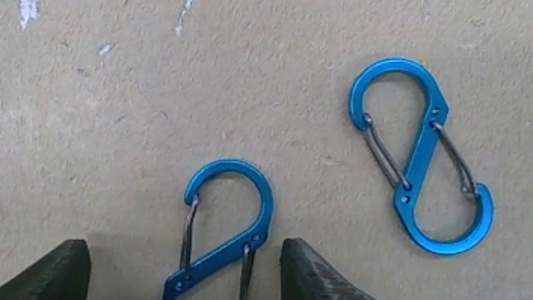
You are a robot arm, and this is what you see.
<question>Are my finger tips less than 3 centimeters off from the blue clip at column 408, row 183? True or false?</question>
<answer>false</answer>
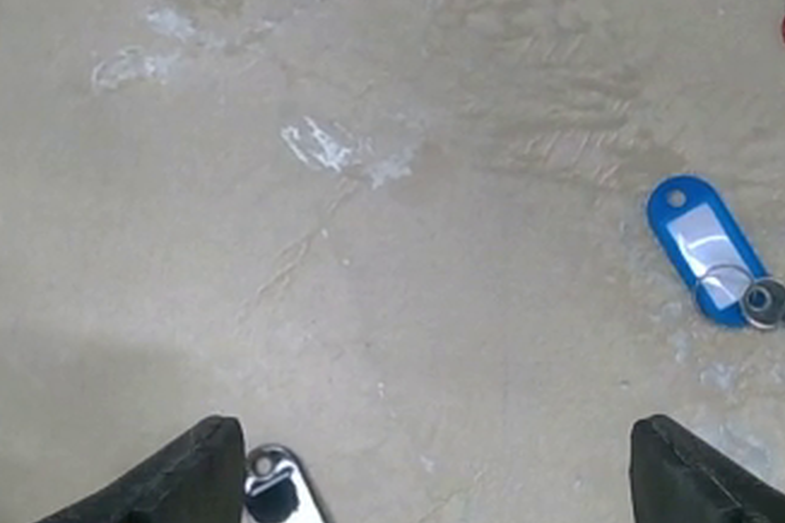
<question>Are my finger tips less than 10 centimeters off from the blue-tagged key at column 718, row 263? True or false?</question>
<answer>false</answer>
